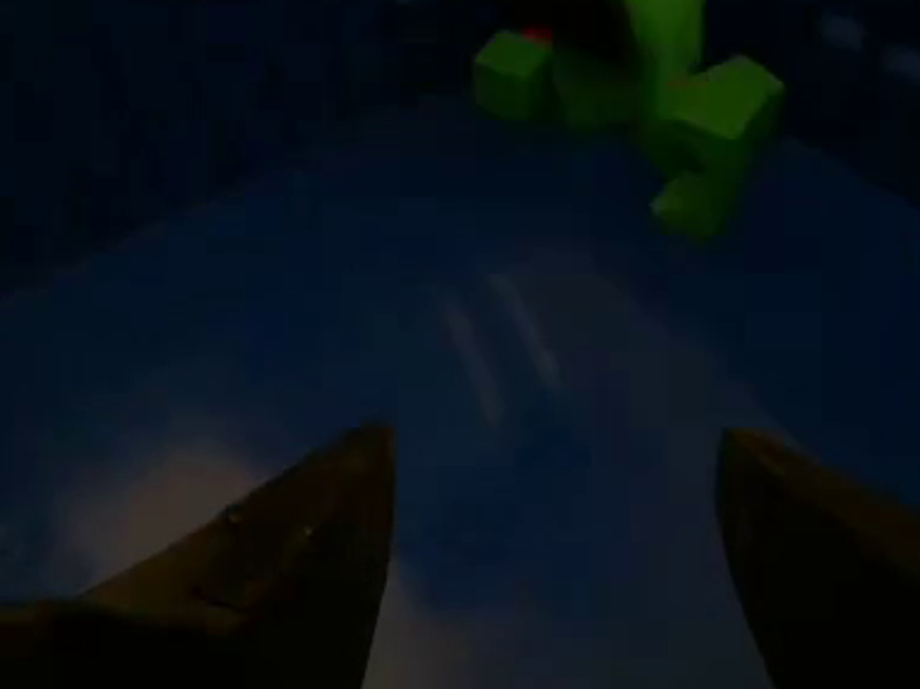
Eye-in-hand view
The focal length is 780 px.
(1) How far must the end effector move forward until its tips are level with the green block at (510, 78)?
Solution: 299mm
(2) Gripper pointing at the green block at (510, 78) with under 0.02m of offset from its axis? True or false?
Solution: False
